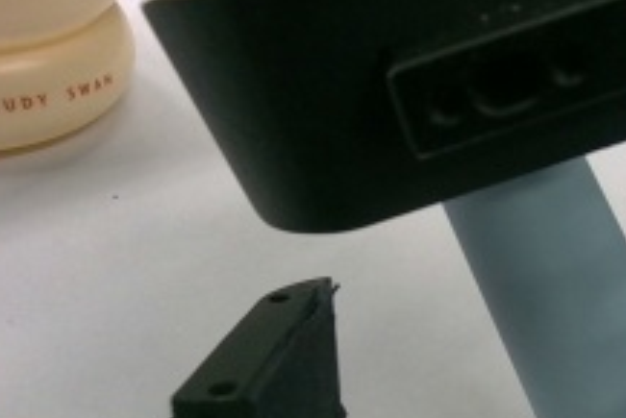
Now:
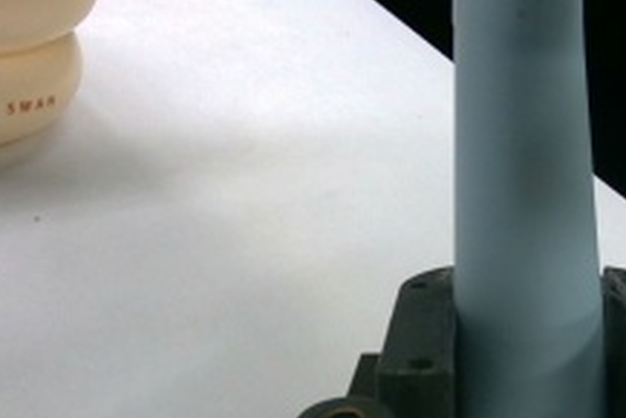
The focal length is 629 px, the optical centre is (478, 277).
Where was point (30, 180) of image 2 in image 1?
[106, 161]
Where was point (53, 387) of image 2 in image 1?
[147, 357]
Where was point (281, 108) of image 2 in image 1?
hidden
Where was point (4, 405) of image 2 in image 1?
[105, 377]
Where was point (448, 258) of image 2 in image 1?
hidden
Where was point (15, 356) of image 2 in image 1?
[110, 330]
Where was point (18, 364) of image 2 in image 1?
[113, 338]
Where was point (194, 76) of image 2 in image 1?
hidden
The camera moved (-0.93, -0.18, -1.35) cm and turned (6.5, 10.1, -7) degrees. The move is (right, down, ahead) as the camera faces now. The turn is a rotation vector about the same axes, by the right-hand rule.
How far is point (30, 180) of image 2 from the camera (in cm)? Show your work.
Same point in image 1: (106, 161)
Lens distortion: small
Without the rotation = (106, 161) rotated by (-6.5, -10.1, 7) degrees = (-37, 167)
Parallax in x = -37 - 30 = -67 px
Pixels from centre = -37 - 478 = -515 px
Depth = (focal length × move right - pixels from centre × move ahead) / parallax = (629 × (-0.93) - (-515) × (-1.35)) / (-67) = (-584.97 - 695.25) / (-67) = -1280.22 / (-67) = 19.1 cm
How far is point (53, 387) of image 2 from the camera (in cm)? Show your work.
Same point in image 1: (147, 357)
Lens distortion: small
Without the rotation = (147, 357) rotated by (-6.5, -10.1, 7) degrees = (-33, 391)
Parallax in x = -33 - 53 = -86 px
Pixels from centre = -33 - 478 = -511 px
Depth = (focal length × move right - pixels from centre × move ahead) / parallax = (629 × (-0.93) - (-511) × (-1.35)) / (-86) = (-584.97 - 689.85) / (-86) = -1274.82 / (-86) = 14.8 cm
